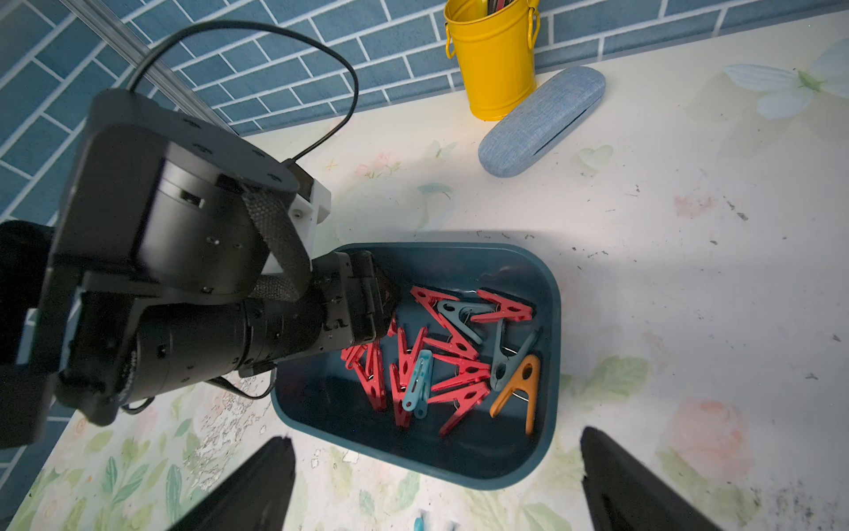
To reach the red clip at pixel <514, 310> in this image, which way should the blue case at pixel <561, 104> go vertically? down
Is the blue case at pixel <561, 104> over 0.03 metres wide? yep
